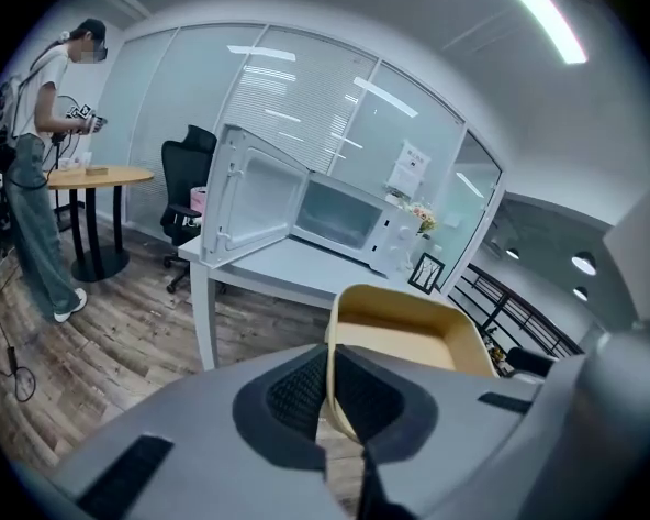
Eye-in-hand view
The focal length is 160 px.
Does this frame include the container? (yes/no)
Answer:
Yes
